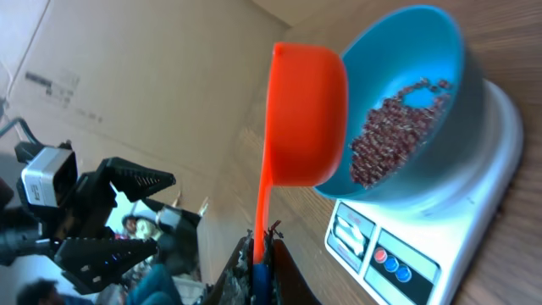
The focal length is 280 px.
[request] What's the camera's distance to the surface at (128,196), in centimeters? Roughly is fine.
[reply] 36
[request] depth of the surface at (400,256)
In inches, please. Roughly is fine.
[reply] 9
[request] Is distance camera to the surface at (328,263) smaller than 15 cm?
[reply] no
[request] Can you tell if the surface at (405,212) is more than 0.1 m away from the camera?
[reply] yes
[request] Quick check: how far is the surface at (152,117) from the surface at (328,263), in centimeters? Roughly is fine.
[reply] 83
